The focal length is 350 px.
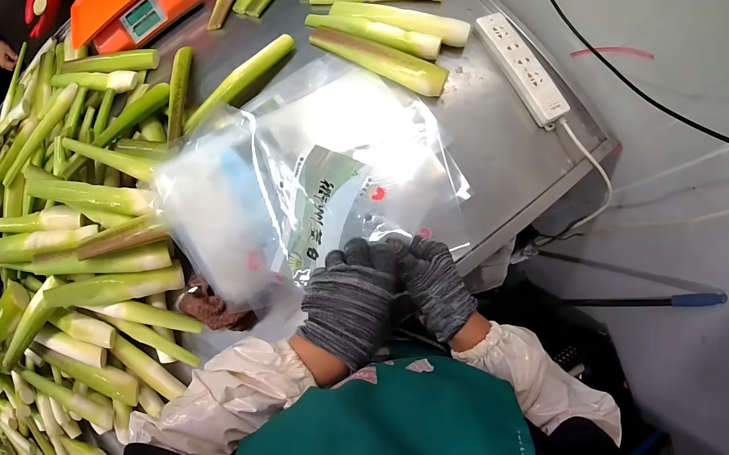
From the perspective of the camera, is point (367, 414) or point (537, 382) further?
point (537, 382)

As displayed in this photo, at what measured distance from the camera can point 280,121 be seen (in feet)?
1.568

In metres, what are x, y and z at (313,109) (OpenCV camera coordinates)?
(-0.076, -0.172, 0.489)

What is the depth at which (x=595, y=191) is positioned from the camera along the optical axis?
1.965ft

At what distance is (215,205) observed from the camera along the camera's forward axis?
43.0 cm

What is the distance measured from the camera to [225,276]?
434mm

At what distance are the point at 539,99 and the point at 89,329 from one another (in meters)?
0.782

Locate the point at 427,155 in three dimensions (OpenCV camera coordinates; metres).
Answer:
(0.087, -0.100, 0.474)

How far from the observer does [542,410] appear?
29.3cm

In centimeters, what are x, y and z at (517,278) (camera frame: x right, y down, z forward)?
(59.5, 20.2, 127.0)

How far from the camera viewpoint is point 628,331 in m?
0.692

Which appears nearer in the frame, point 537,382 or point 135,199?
point 537,382

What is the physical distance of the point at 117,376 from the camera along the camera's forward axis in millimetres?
414

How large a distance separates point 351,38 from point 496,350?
1.577ft

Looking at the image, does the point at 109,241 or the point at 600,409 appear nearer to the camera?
the point at 600,409

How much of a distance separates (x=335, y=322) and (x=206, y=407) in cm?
14.3

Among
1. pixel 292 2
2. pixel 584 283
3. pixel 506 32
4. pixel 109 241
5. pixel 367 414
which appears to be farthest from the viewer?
pixel 584 283

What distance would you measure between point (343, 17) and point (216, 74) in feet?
0.783

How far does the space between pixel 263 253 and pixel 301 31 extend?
0.377m

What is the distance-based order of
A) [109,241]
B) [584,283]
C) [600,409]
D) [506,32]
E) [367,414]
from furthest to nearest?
[584,283], [506,32], [109,241], [600,409], [367,414]

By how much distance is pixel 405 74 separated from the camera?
47.5cm

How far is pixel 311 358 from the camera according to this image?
0.281m

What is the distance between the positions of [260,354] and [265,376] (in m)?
0.022
